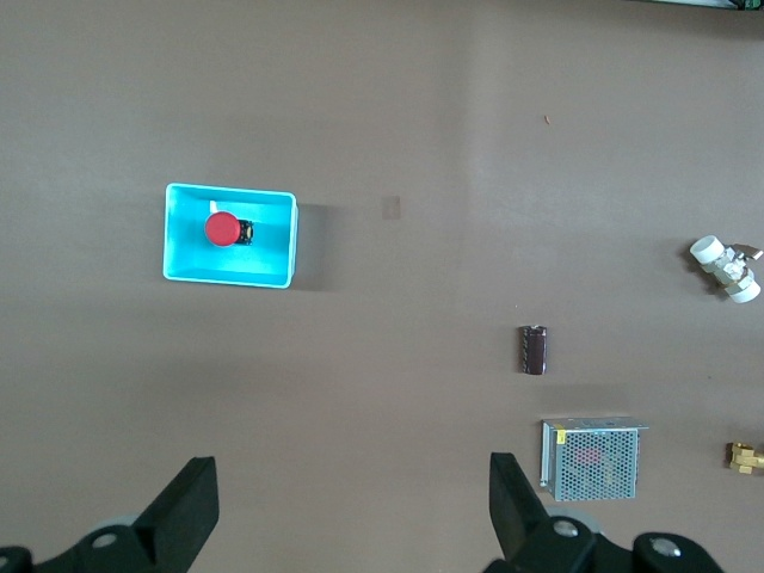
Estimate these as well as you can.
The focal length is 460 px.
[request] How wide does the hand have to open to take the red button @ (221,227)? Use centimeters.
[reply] 3.8 cm
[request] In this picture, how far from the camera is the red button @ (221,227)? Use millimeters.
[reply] 508 mm
